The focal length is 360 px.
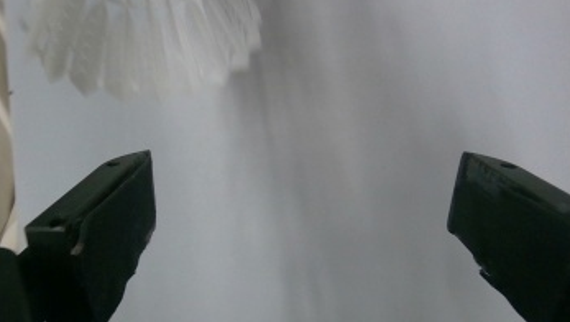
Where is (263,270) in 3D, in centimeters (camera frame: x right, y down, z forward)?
(-1.2, 6.0, 19.9)

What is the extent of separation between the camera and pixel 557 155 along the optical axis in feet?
0.677

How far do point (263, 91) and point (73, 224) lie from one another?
159 mm

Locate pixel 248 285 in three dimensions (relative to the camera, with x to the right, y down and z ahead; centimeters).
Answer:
(-2.0, 6.8, 19.8)

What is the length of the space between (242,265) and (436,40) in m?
0.172

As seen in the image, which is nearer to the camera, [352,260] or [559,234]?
[559,234]

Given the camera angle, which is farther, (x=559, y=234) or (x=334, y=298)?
(x=334, y=298)

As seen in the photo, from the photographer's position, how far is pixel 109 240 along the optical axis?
70mm

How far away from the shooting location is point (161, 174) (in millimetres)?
204

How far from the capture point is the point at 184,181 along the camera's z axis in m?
0.203

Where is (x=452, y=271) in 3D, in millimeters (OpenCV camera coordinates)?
(90, 60, 199)

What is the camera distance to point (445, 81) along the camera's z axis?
21.0 centimetres

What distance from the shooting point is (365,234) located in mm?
201

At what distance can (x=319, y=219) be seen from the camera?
0.202 m

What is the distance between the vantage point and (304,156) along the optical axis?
20.5cm

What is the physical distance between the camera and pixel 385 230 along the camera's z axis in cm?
20.1

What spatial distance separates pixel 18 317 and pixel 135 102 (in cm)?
17.7

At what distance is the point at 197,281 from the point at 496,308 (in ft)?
0.529

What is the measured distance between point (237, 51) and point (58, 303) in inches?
6.89

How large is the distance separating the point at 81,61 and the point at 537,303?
240 millimetres

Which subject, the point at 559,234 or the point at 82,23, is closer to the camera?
the point at 559,234
